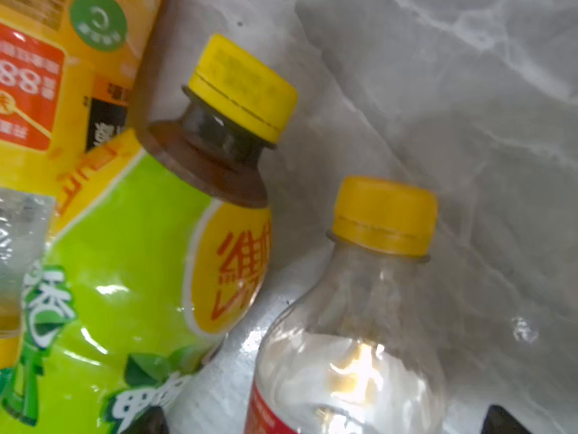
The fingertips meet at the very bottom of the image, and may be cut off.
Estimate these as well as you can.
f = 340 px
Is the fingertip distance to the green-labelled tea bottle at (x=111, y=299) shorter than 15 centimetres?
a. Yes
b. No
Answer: a. Yes
